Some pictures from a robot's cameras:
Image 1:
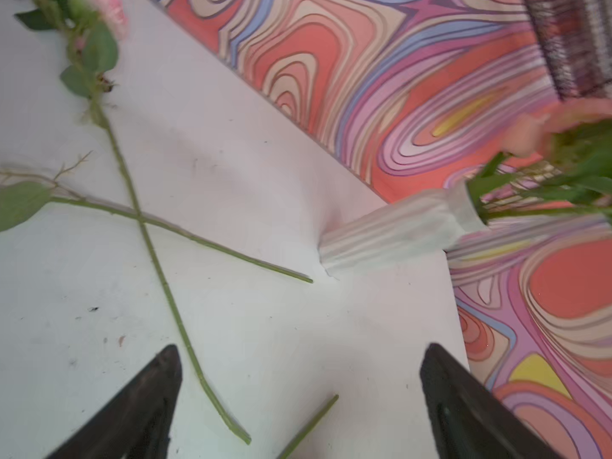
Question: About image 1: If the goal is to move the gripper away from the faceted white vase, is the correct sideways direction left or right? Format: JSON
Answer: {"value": "left"}

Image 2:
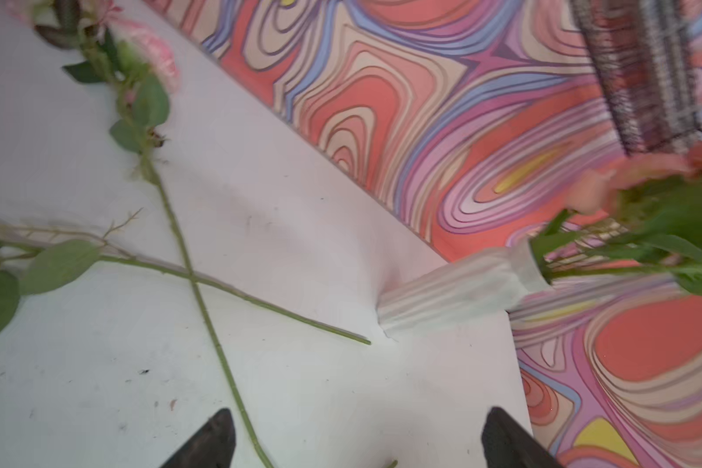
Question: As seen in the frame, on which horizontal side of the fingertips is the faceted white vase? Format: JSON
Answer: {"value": "right"}

